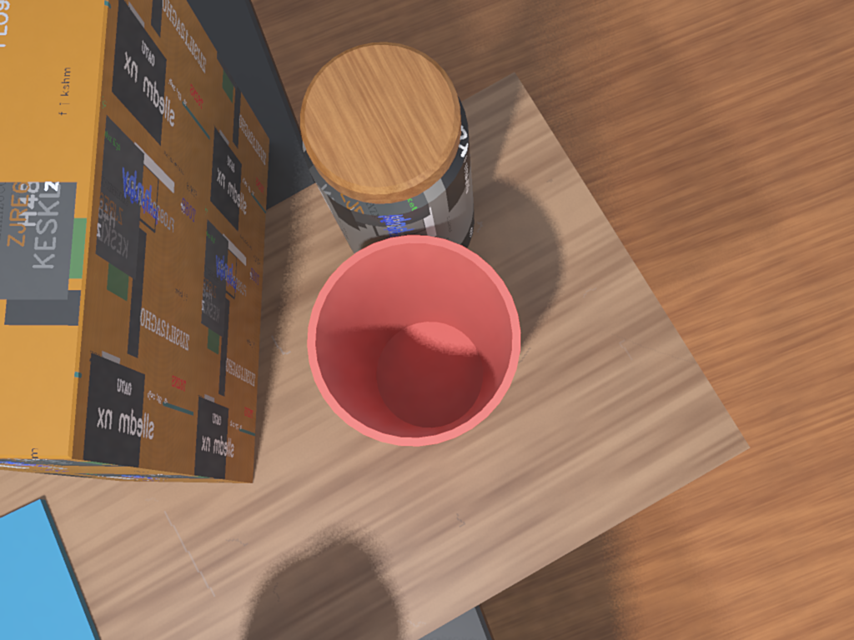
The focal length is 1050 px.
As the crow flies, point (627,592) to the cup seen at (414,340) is 73.6 cm.
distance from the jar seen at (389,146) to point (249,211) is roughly 12.9 cm
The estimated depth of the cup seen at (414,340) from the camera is 48.6 cm.
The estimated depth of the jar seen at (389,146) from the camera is 36.3 cm.
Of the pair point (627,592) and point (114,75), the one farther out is point (627,592).
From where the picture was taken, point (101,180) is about 29.5 cm away.
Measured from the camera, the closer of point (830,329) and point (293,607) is point (293,607).
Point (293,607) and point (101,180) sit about 24.6 cm from each other.
